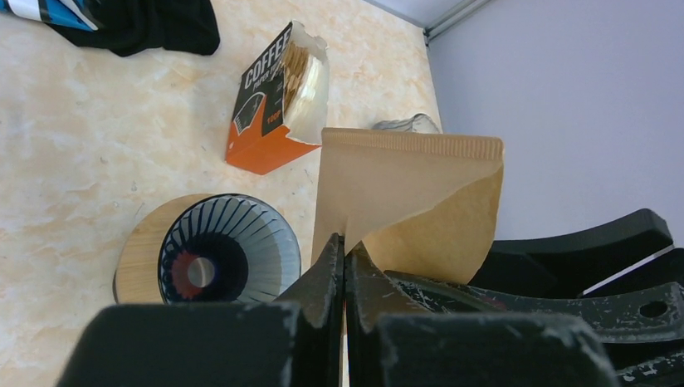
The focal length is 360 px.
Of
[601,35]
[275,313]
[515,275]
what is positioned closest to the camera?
[275,313]

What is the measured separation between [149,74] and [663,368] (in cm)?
48.7

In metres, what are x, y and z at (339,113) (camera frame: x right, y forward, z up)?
(-0.005, 0.599, 0.133)

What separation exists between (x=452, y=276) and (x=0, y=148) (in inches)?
15.61

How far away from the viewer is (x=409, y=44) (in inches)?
30.89

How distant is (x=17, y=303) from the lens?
0.304 m

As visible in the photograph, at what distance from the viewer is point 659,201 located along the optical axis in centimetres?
56.3

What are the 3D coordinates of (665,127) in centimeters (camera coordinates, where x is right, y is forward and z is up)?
(51.3, 55.8, 10.5)

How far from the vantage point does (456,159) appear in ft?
0.432

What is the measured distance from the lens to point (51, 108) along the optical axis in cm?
35.1

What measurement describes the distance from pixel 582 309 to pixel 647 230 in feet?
0.181

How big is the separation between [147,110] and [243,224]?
23.5 centimetres

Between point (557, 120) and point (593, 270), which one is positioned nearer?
point (593, 270)

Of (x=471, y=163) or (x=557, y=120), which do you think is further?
(x=557, y=120)

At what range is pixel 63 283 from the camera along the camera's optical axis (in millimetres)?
326

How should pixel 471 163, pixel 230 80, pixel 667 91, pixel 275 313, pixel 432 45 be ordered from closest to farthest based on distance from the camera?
pixel 275 313 → pixel 471 163 → pixel 230 80 → pixel 667 91 → pixel 432 45

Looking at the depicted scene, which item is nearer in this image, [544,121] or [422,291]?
[422,291]

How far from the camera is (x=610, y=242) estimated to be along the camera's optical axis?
0.160 m

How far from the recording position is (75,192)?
13.68 inches

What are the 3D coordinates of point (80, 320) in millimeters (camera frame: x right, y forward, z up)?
(-240, 328, -116)

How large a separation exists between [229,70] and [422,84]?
17.72 inches

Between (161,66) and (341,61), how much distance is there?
1.009 feet

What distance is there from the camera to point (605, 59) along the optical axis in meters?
0.619
